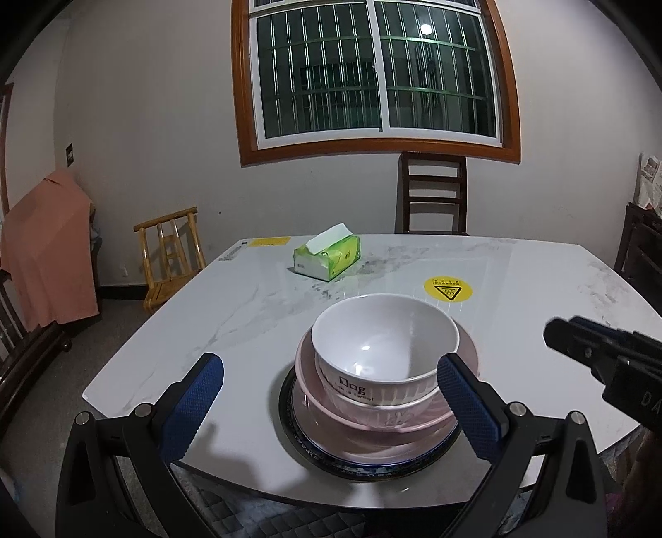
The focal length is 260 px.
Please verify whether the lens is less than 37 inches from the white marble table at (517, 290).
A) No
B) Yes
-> B)
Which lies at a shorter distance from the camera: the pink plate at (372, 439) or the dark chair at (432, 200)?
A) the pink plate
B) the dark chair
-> A)
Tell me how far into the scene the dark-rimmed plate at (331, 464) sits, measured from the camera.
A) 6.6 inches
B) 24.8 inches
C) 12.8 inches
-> A)
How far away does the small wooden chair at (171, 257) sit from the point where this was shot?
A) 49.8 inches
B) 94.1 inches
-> A)
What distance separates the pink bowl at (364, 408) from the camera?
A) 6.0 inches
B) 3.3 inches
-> A)
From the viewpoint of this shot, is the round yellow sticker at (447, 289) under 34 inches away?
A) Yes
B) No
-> A)
